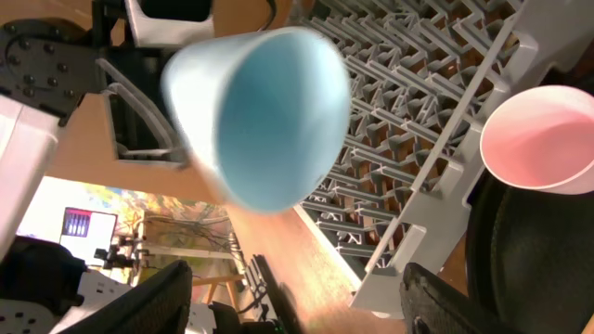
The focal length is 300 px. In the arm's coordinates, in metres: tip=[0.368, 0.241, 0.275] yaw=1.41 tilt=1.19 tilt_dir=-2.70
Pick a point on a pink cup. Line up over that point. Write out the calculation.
Pink cup: pixel (536, 137)
Going straight down, the gripper lands at: (578, 297)
Gap right in the image ≈ 0.026 m (measured parallel to the ground, though from here the point appears left of the landing spot)
Gap up in the image ≈ 0.116 m
Image right, in the arm's axes = (cos(yaw), sin(yaw)) = (cos(1.41), sin(1.41)) = (0.160, 0.987)
Image up, in the arm's axes = (-sin(yaw), cos(yaw)) = (-0.987, 0.160)
Move = gap right * image right + gap up * image up = 0.026 * (0.160, 0.987) + 0.116 * (-0.987, 0.160) = (-0.110, 0.044) m
Goal = tip + move = (0.368, 0.241) + (-0.110, 0.044) = (0.258, 0.285) m
Length of the move = sqrt((-0.110)^2 + 0.044^2) = 0.118 m
Lined up to begin with (within 0.02 m)? 0.118 >= 0.02, so no
